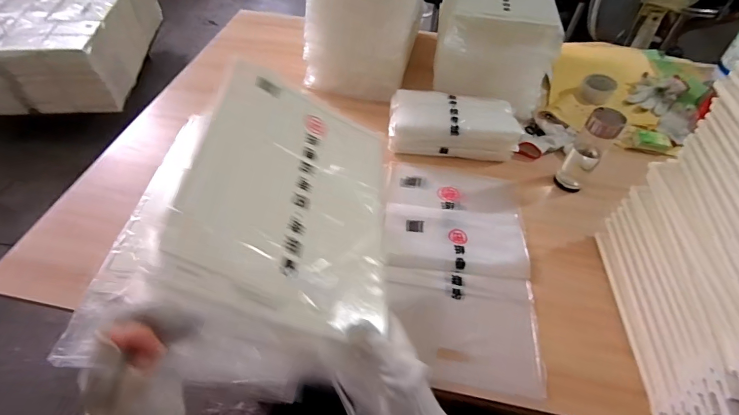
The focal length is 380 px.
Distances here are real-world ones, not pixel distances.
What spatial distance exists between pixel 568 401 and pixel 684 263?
10.27 inches

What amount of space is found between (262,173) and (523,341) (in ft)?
1.657

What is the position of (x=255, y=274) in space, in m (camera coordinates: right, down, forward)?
(-0.114, 0.066, 0.370)

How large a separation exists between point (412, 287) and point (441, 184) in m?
0.285

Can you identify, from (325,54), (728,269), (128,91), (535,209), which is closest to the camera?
(728,269)

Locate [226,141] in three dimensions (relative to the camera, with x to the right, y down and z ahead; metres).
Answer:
(-0.165, -0.076, 0.425)

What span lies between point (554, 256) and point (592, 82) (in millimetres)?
609

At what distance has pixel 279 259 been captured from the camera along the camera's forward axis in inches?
15.96

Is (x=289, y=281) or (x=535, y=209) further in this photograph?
(x=535, y=209)

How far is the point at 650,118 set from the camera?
1.036 m

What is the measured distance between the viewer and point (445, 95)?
951mm

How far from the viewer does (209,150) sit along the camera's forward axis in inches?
15.80

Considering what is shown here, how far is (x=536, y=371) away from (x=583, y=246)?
29.3 cm

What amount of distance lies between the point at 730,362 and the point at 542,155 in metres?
0.563

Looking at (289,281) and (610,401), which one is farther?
(610,401)

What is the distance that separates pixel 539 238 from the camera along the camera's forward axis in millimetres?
778

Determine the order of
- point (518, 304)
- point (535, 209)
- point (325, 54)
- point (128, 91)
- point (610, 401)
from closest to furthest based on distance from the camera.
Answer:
point (610, 401)
point (518, 304)
point (535, 209)
point (325, 54)
point (128, 91)

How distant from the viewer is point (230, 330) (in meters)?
0.305

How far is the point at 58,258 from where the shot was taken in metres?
0.820

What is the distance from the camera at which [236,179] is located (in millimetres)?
414

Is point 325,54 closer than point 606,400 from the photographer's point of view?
No

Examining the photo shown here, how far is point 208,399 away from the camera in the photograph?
4.119 ft

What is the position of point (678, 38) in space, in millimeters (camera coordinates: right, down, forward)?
(1714, -944, 2156)
